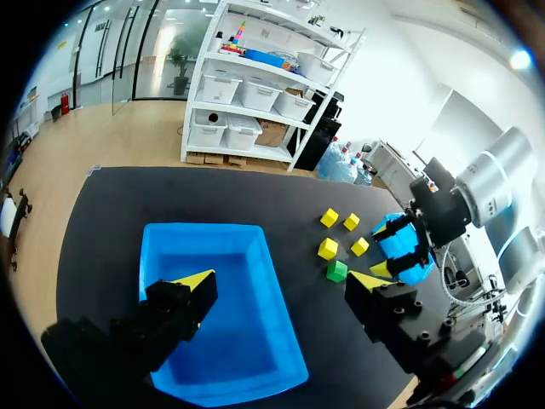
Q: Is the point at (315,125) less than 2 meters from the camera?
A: yep
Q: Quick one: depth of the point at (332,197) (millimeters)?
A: 536 millimeters
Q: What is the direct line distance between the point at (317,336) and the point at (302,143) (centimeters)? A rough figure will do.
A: 169 centimeters
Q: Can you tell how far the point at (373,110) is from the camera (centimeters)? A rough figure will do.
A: 211 centimeters
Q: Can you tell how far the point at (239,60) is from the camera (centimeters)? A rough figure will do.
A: 92 centimeters
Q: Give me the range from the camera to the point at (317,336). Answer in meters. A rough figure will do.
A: 0.24 meters
